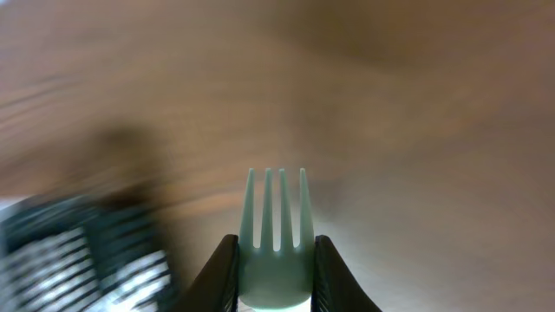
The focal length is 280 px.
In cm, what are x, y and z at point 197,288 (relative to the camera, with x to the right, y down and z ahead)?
(-1.8, 3.1, 6.5)

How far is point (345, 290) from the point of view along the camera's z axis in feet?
0.21

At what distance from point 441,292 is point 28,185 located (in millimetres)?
480

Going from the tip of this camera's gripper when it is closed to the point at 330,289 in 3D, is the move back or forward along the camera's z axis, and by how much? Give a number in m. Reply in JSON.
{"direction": "back", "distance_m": 0.028}

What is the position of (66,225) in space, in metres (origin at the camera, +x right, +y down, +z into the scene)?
(-0.217, 0.074, 0.290)

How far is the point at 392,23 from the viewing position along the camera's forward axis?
0.24m

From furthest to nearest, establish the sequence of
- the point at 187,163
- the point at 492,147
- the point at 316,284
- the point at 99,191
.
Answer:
the point at 99,191, the point at 187,163, the point at 492,147, the point at 316,284

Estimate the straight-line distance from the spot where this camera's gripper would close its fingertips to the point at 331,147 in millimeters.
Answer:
179

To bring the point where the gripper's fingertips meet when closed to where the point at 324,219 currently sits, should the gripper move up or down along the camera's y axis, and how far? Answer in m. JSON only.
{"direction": "down", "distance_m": 0.026}

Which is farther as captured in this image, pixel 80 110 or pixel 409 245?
pixel 80 110

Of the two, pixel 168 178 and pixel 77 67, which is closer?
pixel 168 178

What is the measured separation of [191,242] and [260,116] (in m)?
0.15

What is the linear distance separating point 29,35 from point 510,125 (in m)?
0.52

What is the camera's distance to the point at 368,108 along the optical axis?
25.2 centimetres

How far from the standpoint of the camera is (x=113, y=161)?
321mm

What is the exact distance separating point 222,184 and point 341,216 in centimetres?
12.2

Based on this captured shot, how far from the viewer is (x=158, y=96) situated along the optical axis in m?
0.30

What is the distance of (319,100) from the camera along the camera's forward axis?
0.26m

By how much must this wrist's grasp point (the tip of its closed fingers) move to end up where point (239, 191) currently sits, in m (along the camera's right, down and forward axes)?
(-0.035, 0.002, 0.190)

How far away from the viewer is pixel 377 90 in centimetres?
25.0

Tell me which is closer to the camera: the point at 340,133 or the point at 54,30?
the point at 340,133

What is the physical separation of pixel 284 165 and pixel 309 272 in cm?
18.3

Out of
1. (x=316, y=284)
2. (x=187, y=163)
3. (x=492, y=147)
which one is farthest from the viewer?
(x=187, y=163)

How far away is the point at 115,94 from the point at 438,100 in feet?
1.08

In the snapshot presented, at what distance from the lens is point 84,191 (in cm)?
33.3

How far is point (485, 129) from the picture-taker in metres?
0.23

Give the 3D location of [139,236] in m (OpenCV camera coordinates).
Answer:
(-0.128, 0.077, 0.264)
